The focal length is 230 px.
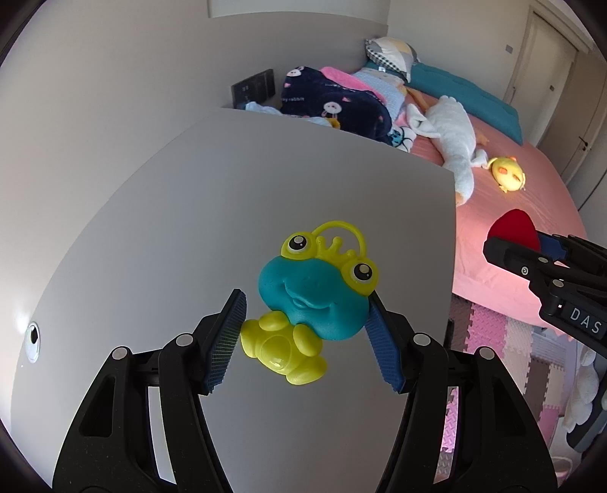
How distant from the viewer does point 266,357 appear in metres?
0.094

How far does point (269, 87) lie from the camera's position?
0.543 metres

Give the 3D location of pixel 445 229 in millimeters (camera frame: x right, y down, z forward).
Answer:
(183, -15, 265)

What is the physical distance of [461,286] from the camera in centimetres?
88.8

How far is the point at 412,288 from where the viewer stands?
22.0cm

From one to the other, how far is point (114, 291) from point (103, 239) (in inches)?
3.65

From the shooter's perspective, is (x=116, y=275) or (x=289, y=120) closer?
(x=116, y=275)

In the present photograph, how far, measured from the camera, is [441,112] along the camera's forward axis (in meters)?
0.821

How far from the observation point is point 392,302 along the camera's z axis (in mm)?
211

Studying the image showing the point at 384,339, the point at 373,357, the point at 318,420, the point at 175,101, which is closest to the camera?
the point at 384,339

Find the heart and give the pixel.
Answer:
(515, 230)

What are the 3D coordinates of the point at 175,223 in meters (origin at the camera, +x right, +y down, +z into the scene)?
(-0.157, -0.021, 0.254)

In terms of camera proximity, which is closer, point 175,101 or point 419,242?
point 419,242

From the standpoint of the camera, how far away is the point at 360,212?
272mm

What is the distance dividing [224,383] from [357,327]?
0.466ft

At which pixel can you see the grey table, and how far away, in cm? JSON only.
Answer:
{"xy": [227, 189], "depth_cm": 28.7}

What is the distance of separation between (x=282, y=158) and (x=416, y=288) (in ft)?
0.819

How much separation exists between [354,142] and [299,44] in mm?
532

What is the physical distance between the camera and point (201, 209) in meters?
0.268
